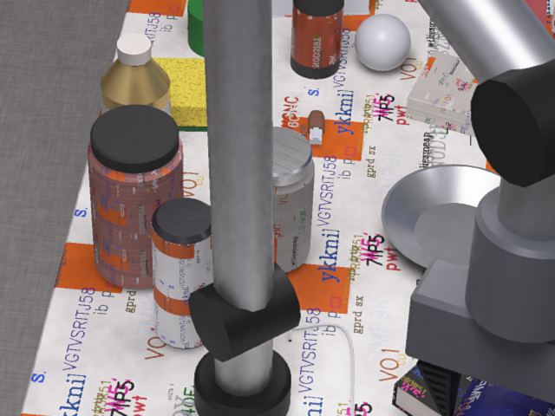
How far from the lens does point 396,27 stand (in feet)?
5.507

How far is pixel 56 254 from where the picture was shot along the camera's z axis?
95.27 inches

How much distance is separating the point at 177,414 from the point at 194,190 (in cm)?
26.6

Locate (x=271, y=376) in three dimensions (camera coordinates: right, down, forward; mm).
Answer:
(-5, 136, 1376)

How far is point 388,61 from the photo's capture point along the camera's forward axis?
168.3cm

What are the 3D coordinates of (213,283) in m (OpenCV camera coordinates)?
(-0.049, 0.058, 1.301)

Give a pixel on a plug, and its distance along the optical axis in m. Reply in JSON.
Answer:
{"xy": [316, 126], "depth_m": 1.631}

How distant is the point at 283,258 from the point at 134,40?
0.764 ft

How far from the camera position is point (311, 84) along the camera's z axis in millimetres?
1695

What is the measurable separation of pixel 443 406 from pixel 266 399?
1.065 ft

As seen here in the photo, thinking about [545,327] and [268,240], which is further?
[268,240]

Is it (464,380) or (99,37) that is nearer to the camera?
(464,380)

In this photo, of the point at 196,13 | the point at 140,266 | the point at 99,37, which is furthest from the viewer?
the point at 99,37

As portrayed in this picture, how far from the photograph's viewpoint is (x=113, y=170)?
1394 millimetres

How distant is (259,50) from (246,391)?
0.332 meters

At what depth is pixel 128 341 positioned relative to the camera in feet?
4.741

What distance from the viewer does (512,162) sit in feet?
2.925

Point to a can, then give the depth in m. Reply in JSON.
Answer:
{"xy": [179, 267], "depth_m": 1.366}

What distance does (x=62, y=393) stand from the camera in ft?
4.600
